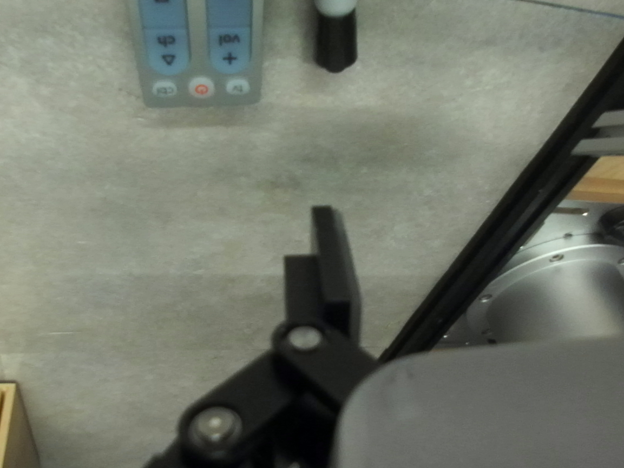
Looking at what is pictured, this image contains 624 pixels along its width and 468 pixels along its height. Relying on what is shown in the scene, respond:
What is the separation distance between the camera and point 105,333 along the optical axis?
0.399m

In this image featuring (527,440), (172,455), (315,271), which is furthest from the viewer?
(315,271)

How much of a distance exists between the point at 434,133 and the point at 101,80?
0.160 metres

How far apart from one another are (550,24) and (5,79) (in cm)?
22.9

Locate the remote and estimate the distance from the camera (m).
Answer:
(194, 27), 0.202 m

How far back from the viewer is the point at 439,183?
1.066 feet

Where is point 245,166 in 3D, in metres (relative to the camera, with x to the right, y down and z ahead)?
(-0.034, -0.034, 0.292)

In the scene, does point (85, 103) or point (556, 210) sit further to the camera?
point (556, 210)

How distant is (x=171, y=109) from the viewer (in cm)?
25.7

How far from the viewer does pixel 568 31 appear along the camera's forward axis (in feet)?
0.837

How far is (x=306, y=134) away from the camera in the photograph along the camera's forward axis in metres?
0.281

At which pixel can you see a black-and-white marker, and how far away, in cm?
[336, 2], 20.9 cm

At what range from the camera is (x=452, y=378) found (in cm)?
7.9

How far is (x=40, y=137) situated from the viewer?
25.8 centimetres

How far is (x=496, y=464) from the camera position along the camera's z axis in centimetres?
6.8

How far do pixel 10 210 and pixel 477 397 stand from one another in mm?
279

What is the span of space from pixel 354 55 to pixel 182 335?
0.848 feet

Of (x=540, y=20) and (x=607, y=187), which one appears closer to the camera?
(x=540, y=20)

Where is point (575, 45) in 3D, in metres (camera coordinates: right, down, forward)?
(0.118, -0.085, 0.262)
